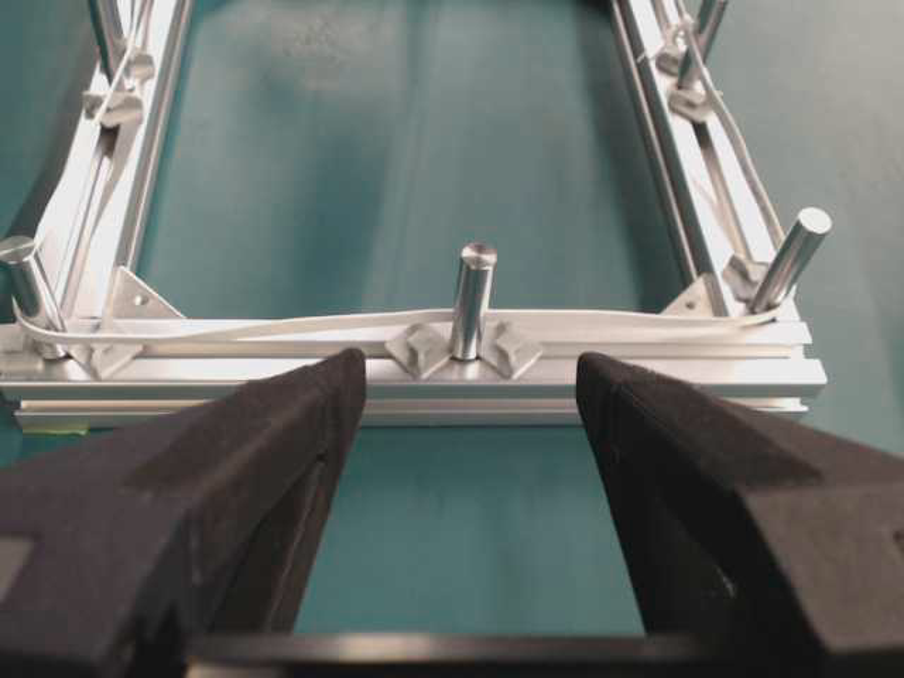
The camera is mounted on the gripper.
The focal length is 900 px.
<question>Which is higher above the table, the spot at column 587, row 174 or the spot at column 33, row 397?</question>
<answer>The spot at column 33, row 397</answer>
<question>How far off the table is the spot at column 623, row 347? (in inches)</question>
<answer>Approx. 1.1 inches</answer>
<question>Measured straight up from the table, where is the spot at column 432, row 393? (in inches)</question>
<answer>Approx. 0.9 inches</answer>
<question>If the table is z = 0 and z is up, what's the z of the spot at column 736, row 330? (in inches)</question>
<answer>Approx. 1.2 inches</answer>
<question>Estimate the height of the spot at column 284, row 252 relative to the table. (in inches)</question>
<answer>Approx. 0.0 inches</answer>
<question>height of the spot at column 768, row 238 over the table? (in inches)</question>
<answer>Approx. 1.2 inches</answer>
